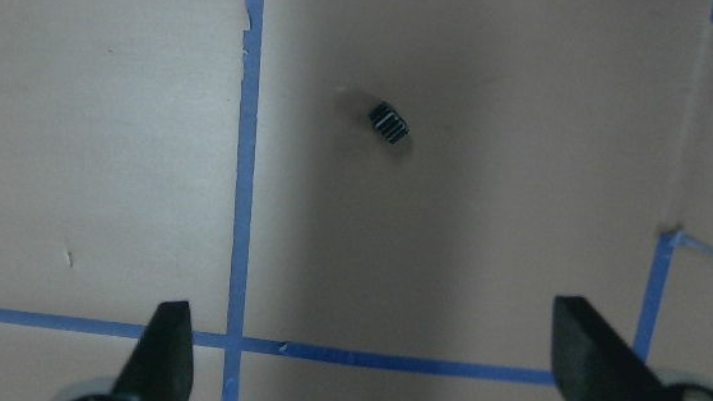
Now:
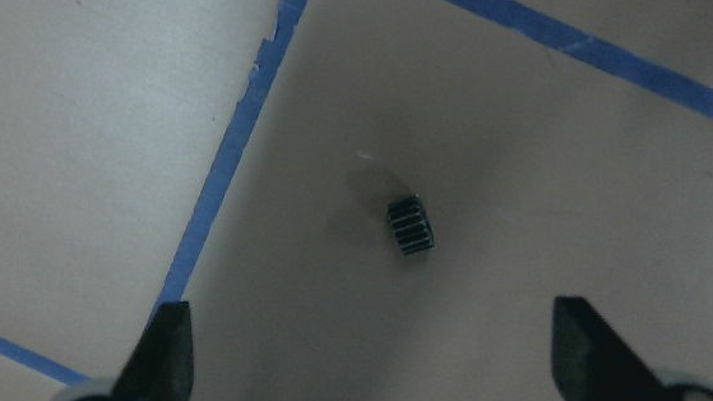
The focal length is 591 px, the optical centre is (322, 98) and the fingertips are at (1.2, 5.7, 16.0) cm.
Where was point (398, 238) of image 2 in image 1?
[384, 135]
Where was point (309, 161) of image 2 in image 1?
[304, 106]
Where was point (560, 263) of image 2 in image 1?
[507, 117]
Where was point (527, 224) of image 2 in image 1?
[471, 95]
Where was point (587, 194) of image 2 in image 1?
[505, 60]
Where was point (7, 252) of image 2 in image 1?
[113, 253]
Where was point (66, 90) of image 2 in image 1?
[120, 115]
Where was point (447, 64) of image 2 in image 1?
[373, 3]
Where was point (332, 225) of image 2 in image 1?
[336, 147]
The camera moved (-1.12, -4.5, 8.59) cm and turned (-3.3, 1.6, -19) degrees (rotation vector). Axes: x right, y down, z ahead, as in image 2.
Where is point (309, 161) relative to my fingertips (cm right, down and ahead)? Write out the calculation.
Match in image 1: (304, 106)
Lens distortion: small
Without the rotation = (304, 106) rotated by (3.3, -1.6, 19) degrees = (292, 64)
Parallax in y = 64 - 161 = -97 px
Pixels from centre = 64 - 98 = -34 px
Depth = (focal length · move down - pixels from centre · move ahead) / parallax = (591 · (-4.5) - (-34) · 8.59) / (-97) = (-2659.5 - (-292.06)) / (-97) = -2367.44 / (-97) = 24.4 cm
Right of the camera = (x - centre x) · depth / focal length = (309 - 322) · 24.4 / 591 = -0.5 cm
Down from the camera = (y - centre y) · depth / focal length = (161 - 98) · 24.4 / 591 = 2.6 cm
Offset = (right, down, depth) - fingertips = (-0.5, 2.6, 24.4) - (1.2, 5.7, 16.0) = (-1.7, -3.1, 8.4) cm
Is that point where the fingertips would close? no
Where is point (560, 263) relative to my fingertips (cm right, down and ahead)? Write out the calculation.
Match in image 1: (507, 117)
Lens distortion: small
Without the rotation = (507, 117) rotated by (3.3, -1.6, 19) degrees = (478, 139)
Parallax in y = 139 - 263 = -124 px
Pixels from centre = 139 - 98 = 41 px
Depth = (focal length · move down - pixels from centre · move ahead) / parallax = (591 · (-4.5) - 41 · 8.59) / (-124) = (-2659.5 - 352.19) / (-124) = -3011.69 / (-124) = 24.3 cm
Right of the camera = (x - centre x) · depth / focal length = (560 - 322) · 24.3 / 591 = 9.8 cm
Down from the camera = (y - centre y) · depth / focal length = (263 - 98) · 24.3 / 591 = 6.8 cm
Offset = (right, down, depth) - fingertips = (9.8, 6.8, 24.3) - (1.2, 5.7, 16.0) = (8.6, 1.1, 8.3) cm
Is that point where the fingertips would close? no
